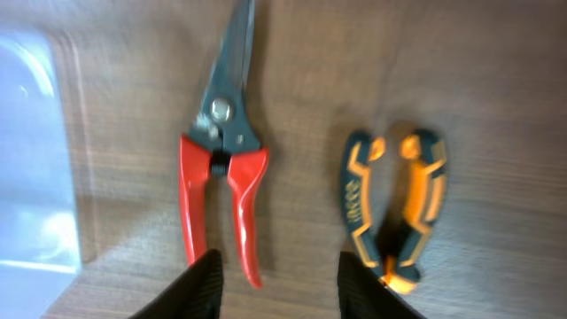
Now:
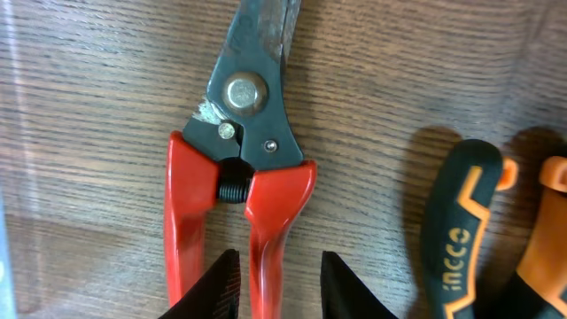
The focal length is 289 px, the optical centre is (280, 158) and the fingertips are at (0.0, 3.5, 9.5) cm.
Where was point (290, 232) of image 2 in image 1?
[259, 194]
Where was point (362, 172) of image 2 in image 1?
[300, 155]
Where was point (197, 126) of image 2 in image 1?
[195, 130]
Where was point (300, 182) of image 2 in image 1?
[259, 159]
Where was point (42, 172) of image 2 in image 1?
[98, 164]
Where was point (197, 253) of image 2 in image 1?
[200, 211]
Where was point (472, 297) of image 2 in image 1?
[368, 225]
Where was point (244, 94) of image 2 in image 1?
[222, 109]
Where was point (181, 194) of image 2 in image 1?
[188, 171]
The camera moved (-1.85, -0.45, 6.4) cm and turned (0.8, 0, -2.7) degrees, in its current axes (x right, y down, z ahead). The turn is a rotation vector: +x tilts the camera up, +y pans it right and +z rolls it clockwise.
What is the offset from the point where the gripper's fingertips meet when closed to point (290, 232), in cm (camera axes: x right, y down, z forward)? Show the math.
Match in image 1: (259, 194)
Lens distortion: small
Without the rotation = (259, 194) rotated by (-0.8, 0, 2.7) degrees = (257, 197)
Parallax in y = 197 - 232 = -35 px
Pixels from centre = 197 - 158 = 39 px
Depth = (focal length * move down - pixels from centre * move ahead) / parallax = (289 * (-0.45) - 39 * 6.4) / (-35) = (-130.05 - 249.6) / (-35) = -379.65 / (-35) = 10.8 cm
Right of the camera = (x - centre x) * depth / focal length = (290 - 280) * 10.8 / 289 = 0.4 cm
Down from the camera = (y - centre y) * depth / focal length = (232 - 158) * 10.8 / 289 = 2.8 cm
Offset = (right, down, depth) - fingertips = (0.4, 2.8, 10.8) - (0.0, 3.5, 9.5) = (0.4, -0.7, 1.3) cm
Is that point where the fingertips would close? no
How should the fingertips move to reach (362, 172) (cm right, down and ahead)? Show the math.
Match in image 1: (300, 155)
Lens distortion: small
Without the rotation = (300, 155) rotated by (-0.8, 0, 2.7) degrees = (300, 160)
Parallax in x = 300 - 362 = -62 px
Pixels from centre = 300 - 280 = 20 px
Depth = (focal length * move right - pixels from centre * move ahead) / parallax = (289 * (-1.85) - 20 * 6.4) / (-62) = (-534.65 - 128) / (-62) = -662.65 / (-62) = 10.7 cm
Right of the camera = (x - centre x) * depth / focal length = (362 - 280) * 10.7 / 289 = 3.0 cm
Down from the camera = (y - centre y) * depth / focal length = (172 - 158) * 10.7 / 289 = 0.5 cm
Offset = (right, down, depth) - fingertips = (3.0, 0.5, 10.7) - (0.0, 3.5, 9.5) = (3.0, -3.0, 1.2) cm
Is that point where the fingertips would close? no
